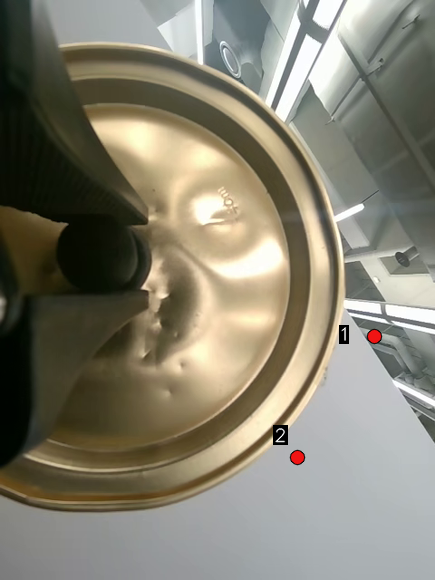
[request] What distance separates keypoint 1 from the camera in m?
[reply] 2.65
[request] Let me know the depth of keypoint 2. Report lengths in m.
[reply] 0.45
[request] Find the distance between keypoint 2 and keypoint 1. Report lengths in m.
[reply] 2.45
